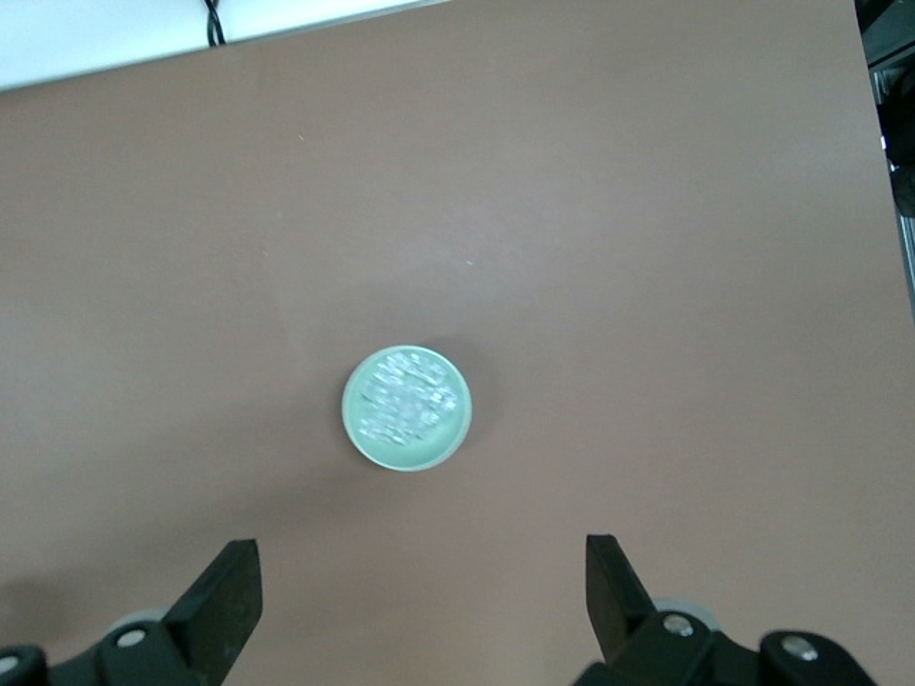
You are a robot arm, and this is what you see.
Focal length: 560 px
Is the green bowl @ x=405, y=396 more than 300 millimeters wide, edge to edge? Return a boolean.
false
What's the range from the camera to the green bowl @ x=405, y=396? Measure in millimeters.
614 millimeters
